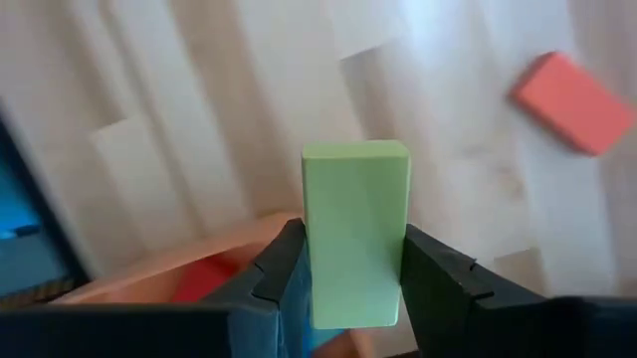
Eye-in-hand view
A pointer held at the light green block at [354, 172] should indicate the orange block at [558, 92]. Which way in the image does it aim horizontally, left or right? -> right
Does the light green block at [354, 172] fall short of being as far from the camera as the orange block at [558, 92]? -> yes
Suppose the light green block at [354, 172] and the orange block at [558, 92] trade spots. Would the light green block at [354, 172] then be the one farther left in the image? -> no
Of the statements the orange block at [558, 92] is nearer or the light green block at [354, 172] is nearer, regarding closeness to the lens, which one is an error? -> the orange block is nearer
